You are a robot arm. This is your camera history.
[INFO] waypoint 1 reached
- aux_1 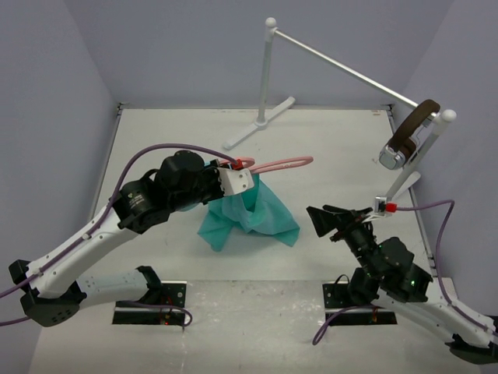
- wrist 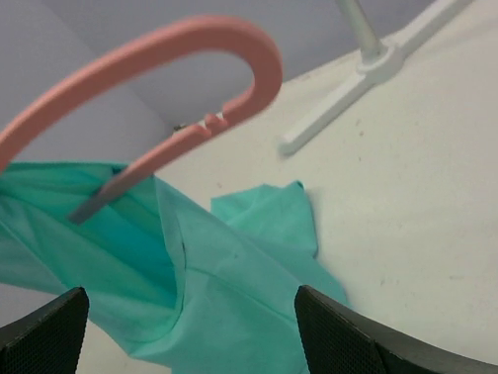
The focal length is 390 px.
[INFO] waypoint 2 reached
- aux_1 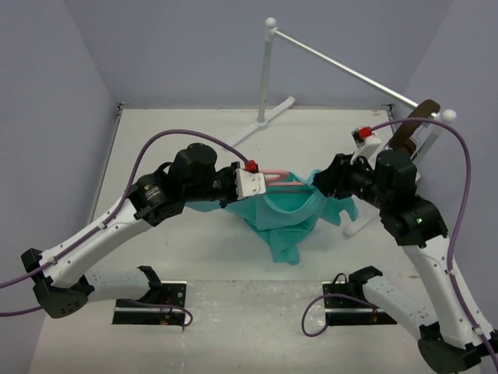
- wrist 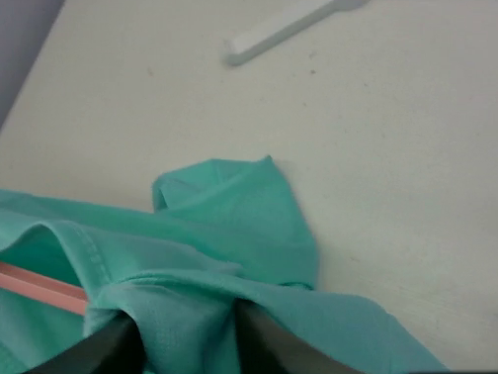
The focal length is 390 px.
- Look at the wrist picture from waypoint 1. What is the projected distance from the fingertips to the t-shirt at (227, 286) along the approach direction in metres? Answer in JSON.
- {"estimate_m": 0.089}
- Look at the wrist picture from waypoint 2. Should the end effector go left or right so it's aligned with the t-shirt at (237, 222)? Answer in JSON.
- {"estimate": "right"}
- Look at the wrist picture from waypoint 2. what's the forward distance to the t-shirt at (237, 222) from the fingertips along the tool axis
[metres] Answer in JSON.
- {"estimate_m": 0.240}
